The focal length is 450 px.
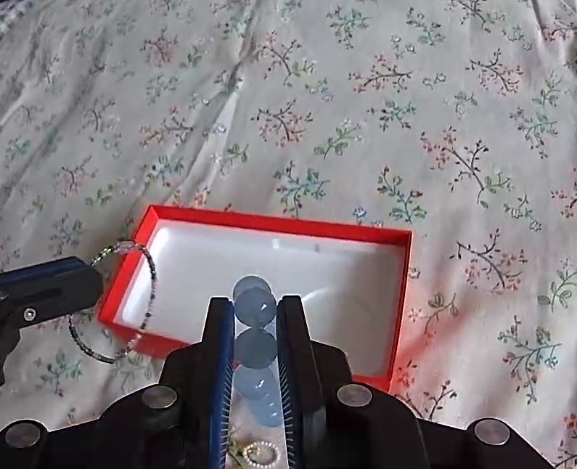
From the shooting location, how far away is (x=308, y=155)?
37.5 cm

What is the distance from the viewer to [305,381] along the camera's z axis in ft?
0.27

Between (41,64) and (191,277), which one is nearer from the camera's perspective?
(191,277)

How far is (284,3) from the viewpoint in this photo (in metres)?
0.46

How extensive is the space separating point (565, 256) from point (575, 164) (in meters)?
0.09

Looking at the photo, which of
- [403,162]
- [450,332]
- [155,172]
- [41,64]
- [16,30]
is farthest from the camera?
[16,30]

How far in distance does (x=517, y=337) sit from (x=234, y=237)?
201 millimetres

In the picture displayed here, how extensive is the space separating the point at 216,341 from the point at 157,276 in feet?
0.69

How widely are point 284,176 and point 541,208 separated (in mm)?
211

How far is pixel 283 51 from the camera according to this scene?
43.6 centimetres

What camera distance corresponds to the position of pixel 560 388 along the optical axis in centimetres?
23.6

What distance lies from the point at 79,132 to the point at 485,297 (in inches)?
16.79

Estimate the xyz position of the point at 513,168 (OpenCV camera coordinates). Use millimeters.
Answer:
(184, -50, 330)

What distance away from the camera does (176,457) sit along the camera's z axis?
66mm

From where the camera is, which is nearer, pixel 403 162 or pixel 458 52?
pixel 403 162

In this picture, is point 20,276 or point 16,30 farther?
point 16,30

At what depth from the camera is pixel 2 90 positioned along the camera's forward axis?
60.7cm

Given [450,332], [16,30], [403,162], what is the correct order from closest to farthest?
[450,332]
[403,162]
[16,30]

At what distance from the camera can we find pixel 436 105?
0.38 m

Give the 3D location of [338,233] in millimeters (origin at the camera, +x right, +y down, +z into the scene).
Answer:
(31, 0, 276)

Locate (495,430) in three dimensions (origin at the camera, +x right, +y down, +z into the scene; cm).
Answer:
(3.6, 3.4, 6.7)

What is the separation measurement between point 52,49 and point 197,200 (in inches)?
17.03

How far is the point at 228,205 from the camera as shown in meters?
0.36
